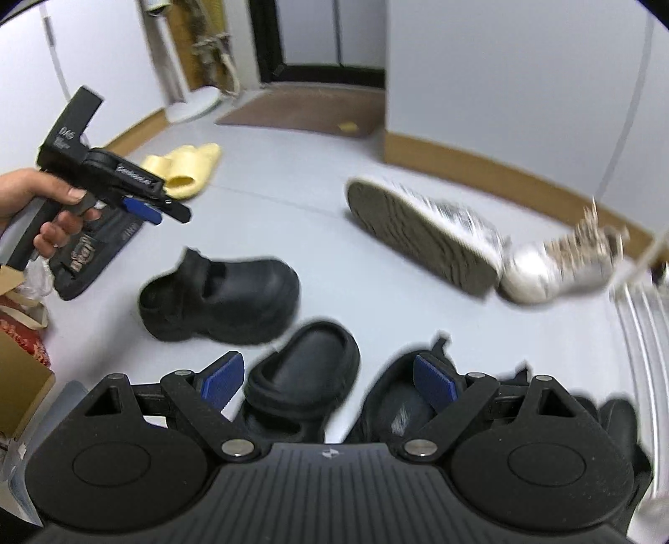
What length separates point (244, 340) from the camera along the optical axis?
16.25 inches

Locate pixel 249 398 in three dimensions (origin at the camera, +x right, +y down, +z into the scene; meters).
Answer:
(-0.078, 0.111, 0.279)

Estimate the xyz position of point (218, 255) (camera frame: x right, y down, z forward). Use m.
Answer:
(-0.202, -0.051, 0.536)

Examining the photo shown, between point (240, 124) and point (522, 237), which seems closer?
point (522, 237)

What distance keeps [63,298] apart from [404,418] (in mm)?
703

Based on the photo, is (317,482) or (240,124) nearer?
(317,482)

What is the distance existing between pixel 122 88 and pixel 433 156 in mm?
1036

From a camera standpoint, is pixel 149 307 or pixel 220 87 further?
pixel 220 87

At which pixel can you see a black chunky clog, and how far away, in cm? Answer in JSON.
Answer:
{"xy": [221, 299], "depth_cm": 38.3}

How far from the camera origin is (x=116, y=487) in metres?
0.036

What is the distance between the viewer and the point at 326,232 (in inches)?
21.81

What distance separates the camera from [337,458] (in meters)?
0.052

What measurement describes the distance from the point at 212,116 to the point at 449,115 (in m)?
0.912

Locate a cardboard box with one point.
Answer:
[21,368]

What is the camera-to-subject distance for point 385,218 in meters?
0.488

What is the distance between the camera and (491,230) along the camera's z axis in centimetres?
42.2

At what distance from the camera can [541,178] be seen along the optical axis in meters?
0.497

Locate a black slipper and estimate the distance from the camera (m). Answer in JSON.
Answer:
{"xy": [90, 255], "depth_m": 0.504}

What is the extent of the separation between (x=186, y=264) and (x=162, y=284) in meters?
0.078

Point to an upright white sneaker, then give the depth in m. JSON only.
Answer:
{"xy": [560, 268], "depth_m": 0.388}

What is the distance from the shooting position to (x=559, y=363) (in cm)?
36.4
